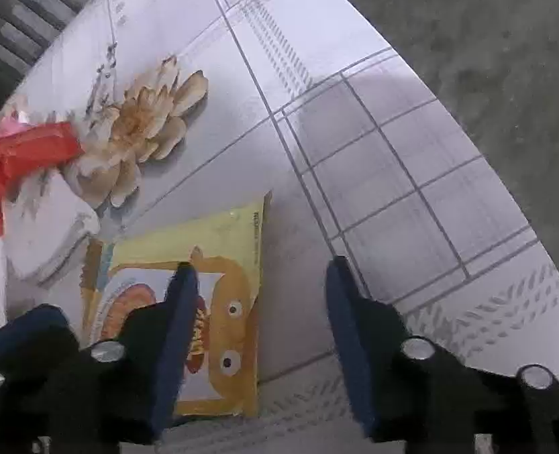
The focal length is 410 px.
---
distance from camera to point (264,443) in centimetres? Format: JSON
{"answer_cm": 12.4}
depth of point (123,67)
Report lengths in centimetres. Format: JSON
{"answer_cm": 27.4}
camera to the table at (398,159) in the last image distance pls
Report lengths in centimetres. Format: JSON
{"answer_cm": 13.6}
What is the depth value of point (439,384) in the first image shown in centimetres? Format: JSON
{"answer_cm": 7.1}
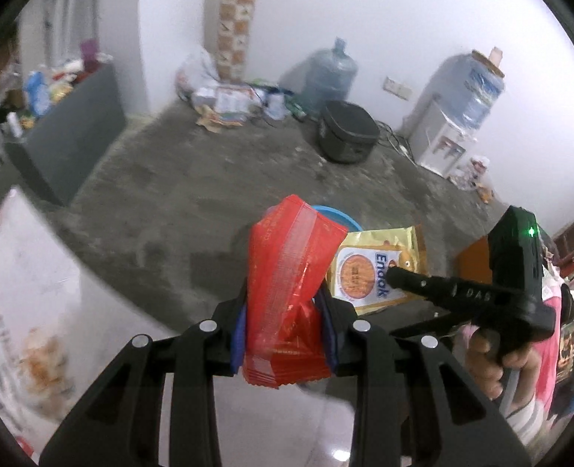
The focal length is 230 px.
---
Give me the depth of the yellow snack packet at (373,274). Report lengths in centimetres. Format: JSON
{"answer_cm": 21.5}
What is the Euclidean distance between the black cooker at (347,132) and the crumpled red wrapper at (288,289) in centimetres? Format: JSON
{"answer_cm": 88.9}
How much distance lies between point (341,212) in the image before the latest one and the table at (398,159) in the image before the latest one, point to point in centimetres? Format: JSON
{"answer_cm": 2.7}
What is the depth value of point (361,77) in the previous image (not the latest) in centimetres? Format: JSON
{"answer_cm": 15.7}
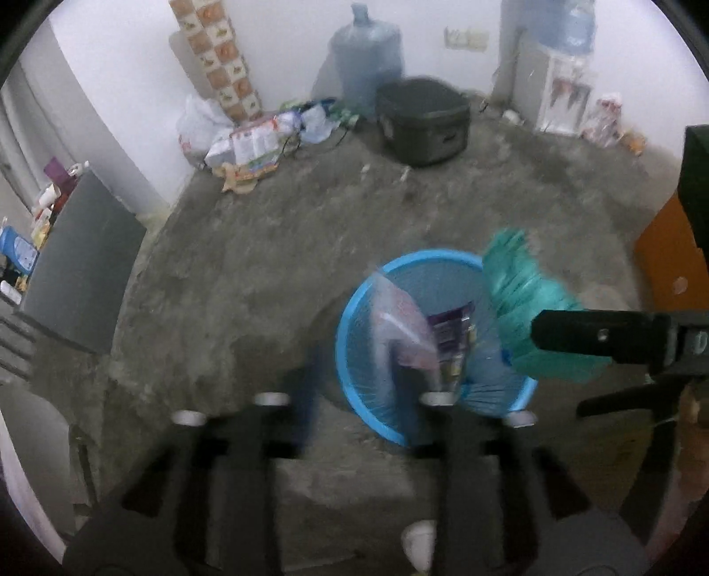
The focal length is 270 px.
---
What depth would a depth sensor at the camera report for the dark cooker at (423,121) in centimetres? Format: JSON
{"answer_cm": 58.7}
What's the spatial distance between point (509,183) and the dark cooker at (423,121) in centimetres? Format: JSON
{"answer_cm": 30.8}
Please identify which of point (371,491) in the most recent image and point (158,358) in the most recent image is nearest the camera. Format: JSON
{"answer": "point (371,491) in the most recent image"}
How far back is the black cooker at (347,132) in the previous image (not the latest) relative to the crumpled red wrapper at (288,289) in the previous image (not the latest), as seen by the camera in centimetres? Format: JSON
{"answer_cm": 74.0}
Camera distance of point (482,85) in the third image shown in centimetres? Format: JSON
{"answer_cm": 88.4}
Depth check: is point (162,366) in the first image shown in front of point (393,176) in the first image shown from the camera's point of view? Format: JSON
{"answer": true}
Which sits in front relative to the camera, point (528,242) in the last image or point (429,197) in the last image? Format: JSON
{"answer": "point (528,242) in the last image"}
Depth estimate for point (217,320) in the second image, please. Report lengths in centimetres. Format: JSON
{"answer_cm": 8.4}
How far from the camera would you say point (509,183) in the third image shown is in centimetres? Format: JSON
{"answer_cm": 66.4}
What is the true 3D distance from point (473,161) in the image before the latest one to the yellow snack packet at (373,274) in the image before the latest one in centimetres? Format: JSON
{"answer_cm": 158.0}
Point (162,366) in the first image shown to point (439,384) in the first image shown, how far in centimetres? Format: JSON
{"answer_cm": 5.5}
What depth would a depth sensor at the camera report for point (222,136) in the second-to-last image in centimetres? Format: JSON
{"answer_cm": 95.7}
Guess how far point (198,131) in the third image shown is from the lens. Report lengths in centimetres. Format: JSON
{"answer_cm": 86.6}
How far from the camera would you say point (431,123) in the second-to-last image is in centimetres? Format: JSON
{"answer_cm": 100.6}
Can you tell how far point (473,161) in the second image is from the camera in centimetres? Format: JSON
{"answer_cm": 111.5}
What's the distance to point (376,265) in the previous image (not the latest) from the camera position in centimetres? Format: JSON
{"answer_cm": 21.6}
